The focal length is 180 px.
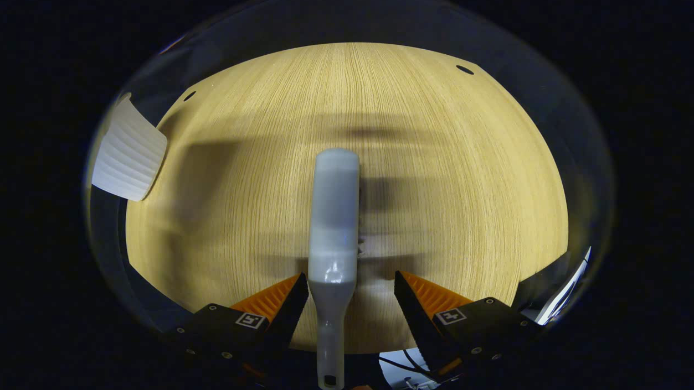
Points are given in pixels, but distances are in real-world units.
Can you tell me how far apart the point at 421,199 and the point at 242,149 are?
0.218 m

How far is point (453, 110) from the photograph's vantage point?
205 mm

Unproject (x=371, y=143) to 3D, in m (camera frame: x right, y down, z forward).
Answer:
(0.027, -0.065, 0.186)

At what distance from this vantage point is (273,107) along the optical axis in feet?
0.690

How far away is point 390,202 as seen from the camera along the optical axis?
0.165 metres

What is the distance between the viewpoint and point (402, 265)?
147 mm

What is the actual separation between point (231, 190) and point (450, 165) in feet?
0.830

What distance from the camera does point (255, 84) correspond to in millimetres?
239

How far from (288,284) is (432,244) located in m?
0.136

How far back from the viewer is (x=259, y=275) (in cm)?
14.5

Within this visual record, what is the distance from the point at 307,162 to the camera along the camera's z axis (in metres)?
0.180

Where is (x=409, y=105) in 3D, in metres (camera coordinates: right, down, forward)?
(0.086, -0.142, 0.206)

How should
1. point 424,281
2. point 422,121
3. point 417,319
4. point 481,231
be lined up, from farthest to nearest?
1. point 422,121
2. point 481,231
3. point 424,281
4. point 417,319

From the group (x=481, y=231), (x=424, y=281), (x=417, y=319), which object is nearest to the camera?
(x=417, y=319)

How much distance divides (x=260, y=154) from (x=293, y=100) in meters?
0.107

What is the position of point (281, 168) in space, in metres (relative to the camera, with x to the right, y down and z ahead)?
(-0.070, -0.033, 0.178)

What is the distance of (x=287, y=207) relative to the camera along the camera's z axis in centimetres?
16.5

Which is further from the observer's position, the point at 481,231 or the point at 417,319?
the point at 481,231

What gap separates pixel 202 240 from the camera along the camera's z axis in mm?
154

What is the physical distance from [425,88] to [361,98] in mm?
120

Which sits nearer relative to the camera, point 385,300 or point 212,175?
point 385,300

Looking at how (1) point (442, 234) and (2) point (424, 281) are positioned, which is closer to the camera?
(2) point (424, 281)

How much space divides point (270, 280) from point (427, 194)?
0.611 ft
